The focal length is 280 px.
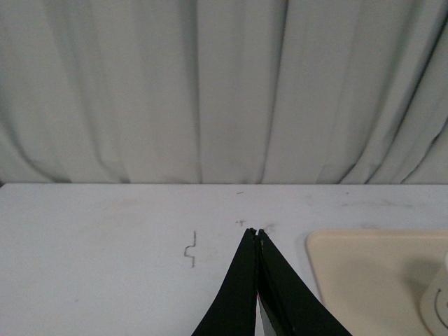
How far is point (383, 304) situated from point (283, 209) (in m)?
0.202

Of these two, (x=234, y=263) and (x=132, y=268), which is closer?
(x=234, y=263)

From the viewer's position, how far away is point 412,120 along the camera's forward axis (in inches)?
18.14

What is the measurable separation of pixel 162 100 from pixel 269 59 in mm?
168

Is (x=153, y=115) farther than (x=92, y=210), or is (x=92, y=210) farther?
(x=92, y=210)

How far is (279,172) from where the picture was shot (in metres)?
0.525

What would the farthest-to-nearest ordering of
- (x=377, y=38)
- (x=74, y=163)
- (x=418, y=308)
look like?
(x=74, y=163), (x=377, y=38), (x=418, y=308)

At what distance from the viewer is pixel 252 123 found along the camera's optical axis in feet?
1.488

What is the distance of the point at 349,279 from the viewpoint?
1.227 feet

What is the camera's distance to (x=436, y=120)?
463 mm

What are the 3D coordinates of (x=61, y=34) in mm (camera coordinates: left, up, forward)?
(218, 184, 371)

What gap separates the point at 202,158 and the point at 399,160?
36.4 centimetres

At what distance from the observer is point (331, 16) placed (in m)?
0.361

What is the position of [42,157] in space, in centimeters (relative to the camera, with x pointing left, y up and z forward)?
(32.8, 2.5, 50.0)

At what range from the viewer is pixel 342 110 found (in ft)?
1.481

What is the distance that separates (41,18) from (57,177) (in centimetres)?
28.5

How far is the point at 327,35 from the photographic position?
0.374 metres
